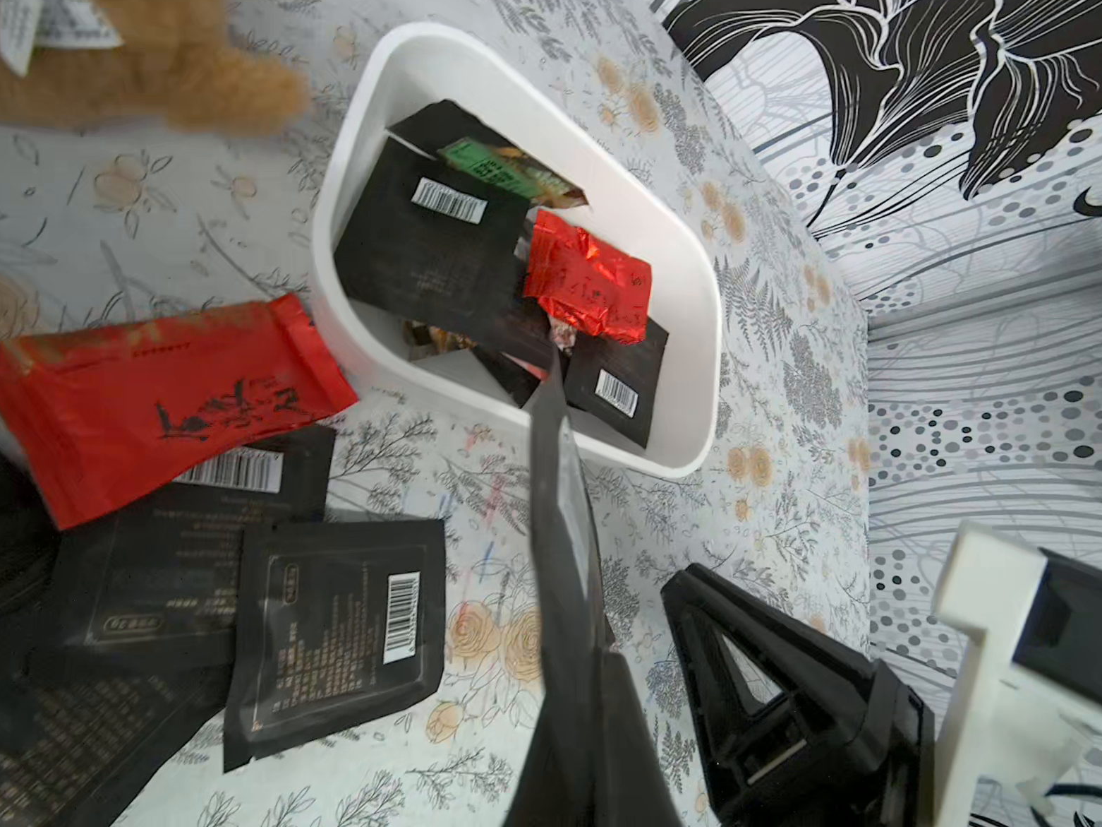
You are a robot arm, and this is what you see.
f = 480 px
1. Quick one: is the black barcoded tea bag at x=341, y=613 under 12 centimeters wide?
Yes
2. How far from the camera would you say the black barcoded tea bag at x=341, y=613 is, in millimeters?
197 millimeters
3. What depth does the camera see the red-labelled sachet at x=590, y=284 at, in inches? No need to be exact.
11 inches
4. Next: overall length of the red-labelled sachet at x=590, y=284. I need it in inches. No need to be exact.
3 inches
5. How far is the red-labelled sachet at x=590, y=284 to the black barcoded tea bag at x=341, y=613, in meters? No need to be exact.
0.20 meters
